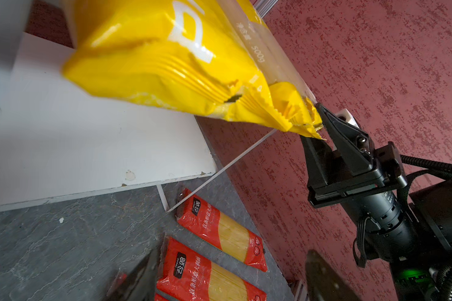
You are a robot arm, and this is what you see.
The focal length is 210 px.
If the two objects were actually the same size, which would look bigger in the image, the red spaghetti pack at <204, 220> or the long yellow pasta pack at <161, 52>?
the long yellow pasta pack
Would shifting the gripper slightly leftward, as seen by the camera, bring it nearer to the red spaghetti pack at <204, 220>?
yes
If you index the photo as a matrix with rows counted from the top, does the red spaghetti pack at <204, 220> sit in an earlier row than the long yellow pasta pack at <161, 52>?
no
